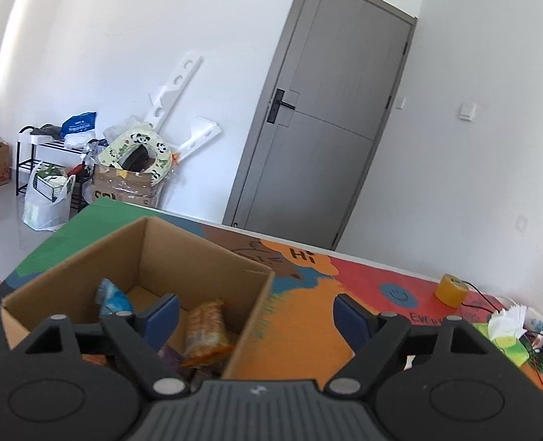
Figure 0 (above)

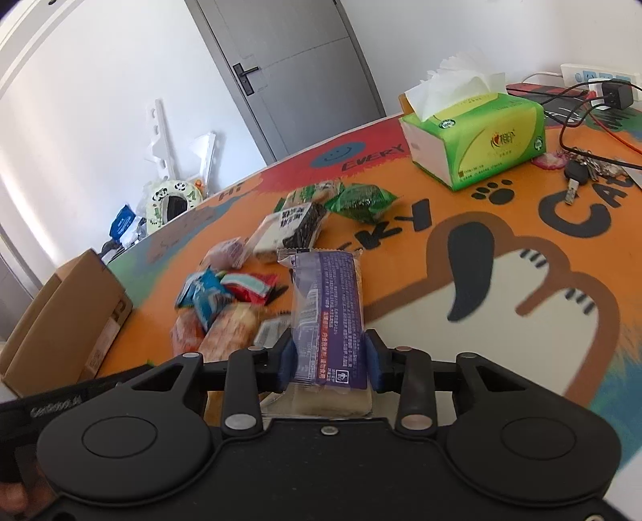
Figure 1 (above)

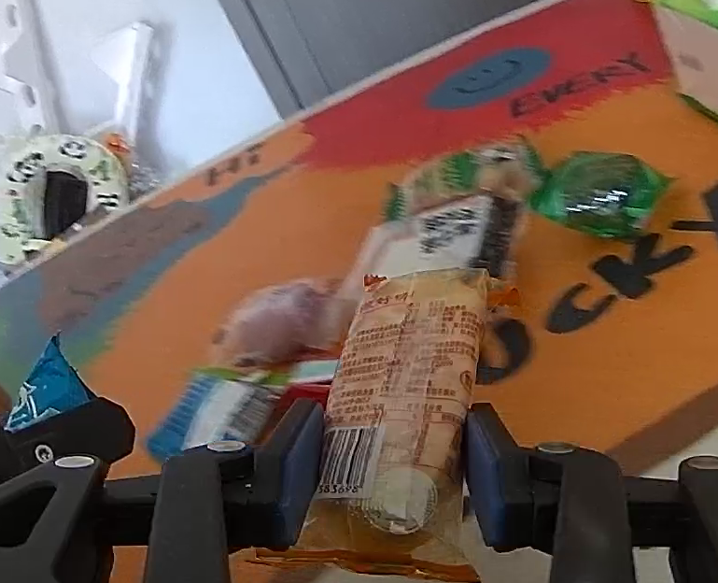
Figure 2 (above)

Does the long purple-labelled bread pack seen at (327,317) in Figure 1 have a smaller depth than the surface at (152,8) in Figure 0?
Yes.
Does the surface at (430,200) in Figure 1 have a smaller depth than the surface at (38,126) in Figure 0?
Yes.
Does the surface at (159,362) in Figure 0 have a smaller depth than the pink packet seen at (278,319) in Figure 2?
Yes.
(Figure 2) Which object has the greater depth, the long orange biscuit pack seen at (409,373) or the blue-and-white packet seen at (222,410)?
The blue-and-white packet.
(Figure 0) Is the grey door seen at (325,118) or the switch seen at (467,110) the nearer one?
The switch.
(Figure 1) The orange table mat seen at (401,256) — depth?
0.22 metres.
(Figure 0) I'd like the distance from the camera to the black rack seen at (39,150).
1.65 metres.
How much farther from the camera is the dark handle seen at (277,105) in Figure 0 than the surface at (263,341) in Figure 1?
1.64 metres.
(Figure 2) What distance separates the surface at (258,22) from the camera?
1.82 metres.
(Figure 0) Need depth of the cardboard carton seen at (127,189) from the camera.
1.57 metres.
